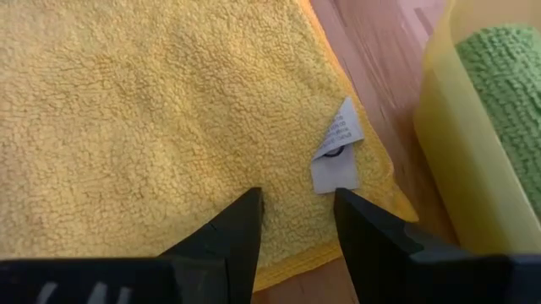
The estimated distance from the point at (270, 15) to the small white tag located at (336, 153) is 0.073 m.
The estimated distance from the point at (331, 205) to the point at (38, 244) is 0.108 m.
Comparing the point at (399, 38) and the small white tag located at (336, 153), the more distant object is the point at (399, 38).
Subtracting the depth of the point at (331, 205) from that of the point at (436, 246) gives -0.045 m.
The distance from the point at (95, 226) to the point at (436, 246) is 0.110 m.
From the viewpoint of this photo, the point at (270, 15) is 0.129 m away.
